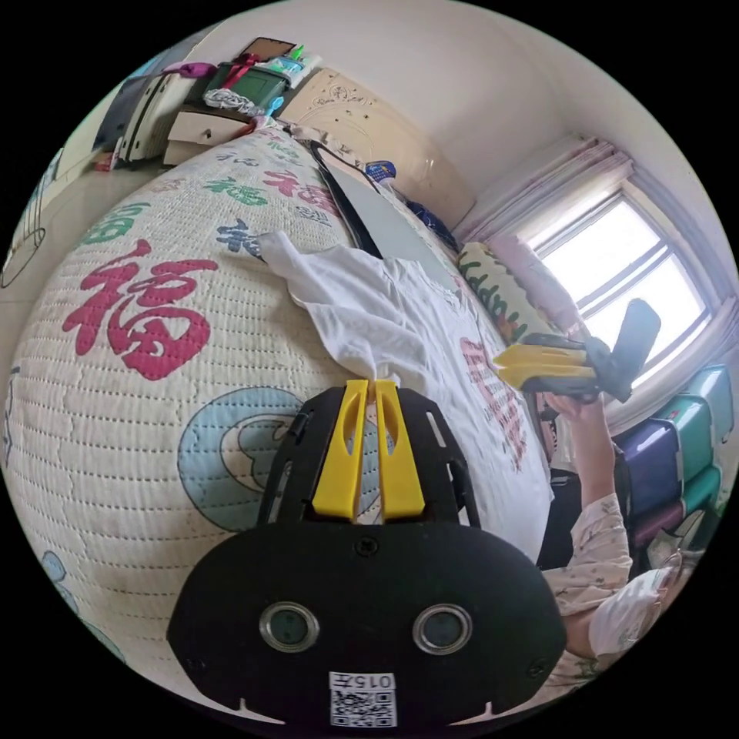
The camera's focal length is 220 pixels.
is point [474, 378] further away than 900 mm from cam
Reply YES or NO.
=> NO
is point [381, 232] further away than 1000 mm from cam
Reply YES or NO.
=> NO
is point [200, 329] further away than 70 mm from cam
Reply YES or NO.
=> YES
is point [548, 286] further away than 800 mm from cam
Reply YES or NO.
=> YES
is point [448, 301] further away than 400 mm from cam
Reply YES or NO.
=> YES
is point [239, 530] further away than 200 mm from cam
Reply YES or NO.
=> NO
